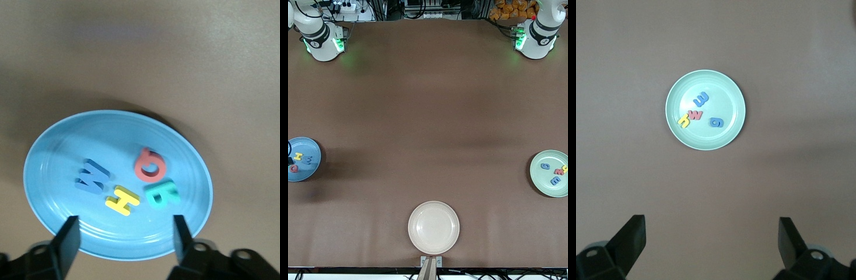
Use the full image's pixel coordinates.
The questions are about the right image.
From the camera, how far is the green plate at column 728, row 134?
approx. 22.9 inches
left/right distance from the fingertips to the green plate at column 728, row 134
right: 0.5 inches
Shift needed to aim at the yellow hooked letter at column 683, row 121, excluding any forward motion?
left: 4.0 inches, up: 3.2 inches
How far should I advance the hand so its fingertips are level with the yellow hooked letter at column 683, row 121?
approx. 16.7 inches
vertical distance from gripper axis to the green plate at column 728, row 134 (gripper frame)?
up: 1.8 inches
